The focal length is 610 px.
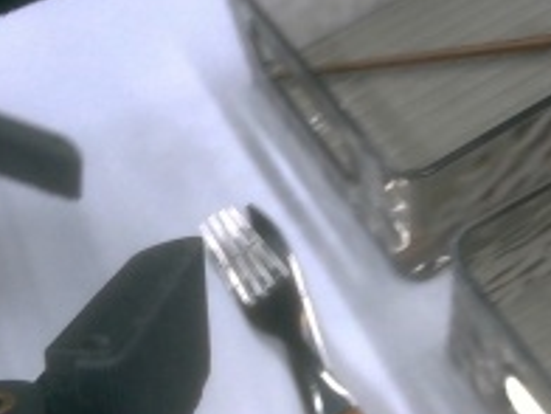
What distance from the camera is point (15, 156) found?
22.7 cm

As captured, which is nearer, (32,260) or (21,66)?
(32,260)

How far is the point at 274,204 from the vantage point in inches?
11.11

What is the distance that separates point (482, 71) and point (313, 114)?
9.6 centimetres

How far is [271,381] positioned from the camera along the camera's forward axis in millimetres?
237

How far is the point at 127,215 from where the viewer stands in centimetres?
29.4

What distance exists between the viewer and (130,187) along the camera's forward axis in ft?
0.995

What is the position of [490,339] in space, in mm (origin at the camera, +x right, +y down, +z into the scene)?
(61, 38, 167)

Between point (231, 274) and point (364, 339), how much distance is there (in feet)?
0.211

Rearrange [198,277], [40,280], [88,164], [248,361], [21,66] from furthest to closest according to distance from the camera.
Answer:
1. [21,66]
2. [88,164]
3. [40,280]
4. [248,361]
5. [198,277]

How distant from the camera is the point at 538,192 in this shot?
173mm

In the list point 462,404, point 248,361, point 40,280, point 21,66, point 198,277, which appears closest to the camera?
point 198,277

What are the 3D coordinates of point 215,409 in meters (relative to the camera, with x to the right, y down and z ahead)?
(-0.023, 0.078, 0.236)

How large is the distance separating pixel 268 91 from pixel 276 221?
0.072 m

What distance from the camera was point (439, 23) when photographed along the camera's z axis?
1.053 ft

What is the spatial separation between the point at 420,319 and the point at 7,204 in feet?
0.677

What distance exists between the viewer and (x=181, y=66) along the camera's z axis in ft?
1.121

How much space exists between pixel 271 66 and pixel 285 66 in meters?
0.044

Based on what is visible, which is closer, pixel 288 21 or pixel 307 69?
pixel 307 69

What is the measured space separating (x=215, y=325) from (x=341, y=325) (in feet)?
0.173

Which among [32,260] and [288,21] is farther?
[288,21]

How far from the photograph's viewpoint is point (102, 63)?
35.4 cm

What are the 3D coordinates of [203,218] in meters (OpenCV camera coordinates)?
(-0.032, 0.005, 0.285)
